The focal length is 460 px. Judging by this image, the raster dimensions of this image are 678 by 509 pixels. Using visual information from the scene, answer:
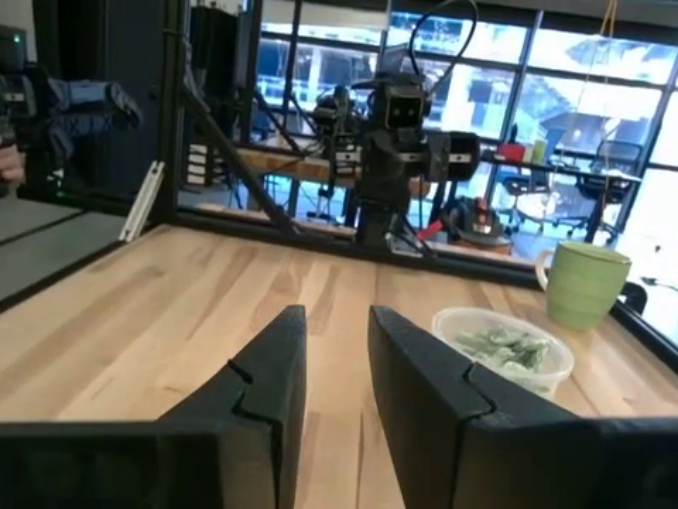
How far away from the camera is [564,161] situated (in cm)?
450.1

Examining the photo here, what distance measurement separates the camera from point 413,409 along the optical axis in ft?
0.264

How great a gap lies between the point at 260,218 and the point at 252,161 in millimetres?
944

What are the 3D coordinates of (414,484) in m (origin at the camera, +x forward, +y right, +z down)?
(0.080, 0.013, 0.040)

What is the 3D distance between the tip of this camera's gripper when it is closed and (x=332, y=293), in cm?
50.5

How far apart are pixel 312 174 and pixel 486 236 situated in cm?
137.0

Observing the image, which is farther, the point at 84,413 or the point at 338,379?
the point at 338,379

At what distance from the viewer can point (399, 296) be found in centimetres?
64.7

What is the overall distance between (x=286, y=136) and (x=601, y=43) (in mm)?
3785

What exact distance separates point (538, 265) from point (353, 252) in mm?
280

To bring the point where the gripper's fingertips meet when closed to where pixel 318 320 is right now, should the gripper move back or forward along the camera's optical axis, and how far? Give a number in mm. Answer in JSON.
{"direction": "forward", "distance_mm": 424}

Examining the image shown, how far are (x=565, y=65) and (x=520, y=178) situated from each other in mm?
1117

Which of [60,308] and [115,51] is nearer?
[60,308]

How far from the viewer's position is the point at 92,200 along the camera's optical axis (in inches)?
30.69

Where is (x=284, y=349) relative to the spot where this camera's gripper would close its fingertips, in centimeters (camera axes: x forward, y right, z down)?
(-3.0, -1.2, -0.1)

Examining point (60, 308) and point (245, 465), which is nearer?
point (245, 465)

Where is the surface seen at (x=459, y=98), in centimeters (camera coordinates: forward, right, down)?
(452.2, 115.6, -150.8)

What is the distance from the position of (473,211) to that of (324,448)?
8.389ft

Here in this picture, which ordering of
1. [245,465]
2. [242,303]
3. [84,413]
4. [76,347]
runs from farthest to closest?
[242,303] → [76,347] → [84,413] → [245,465]

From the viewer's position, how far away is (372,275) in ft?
2.334

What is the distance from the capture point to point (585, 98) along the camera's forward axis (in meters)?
4.399

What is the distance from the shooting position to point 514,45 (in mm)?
4370

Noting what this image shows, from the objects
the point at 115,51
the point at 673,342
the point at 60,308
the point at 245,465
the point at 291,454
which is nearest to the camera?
the point at 245,465

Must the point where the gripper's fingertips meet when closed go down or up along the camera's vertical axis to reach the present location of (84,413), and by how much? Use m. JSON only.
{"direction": "down", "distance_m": 0.099}

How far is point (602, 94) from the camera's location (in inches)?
172.22

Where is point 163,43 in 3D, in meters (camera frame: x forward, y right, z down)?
(0.681, -0.270, -0.324)

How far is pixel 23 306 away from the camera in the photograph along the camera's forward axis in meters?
0.446
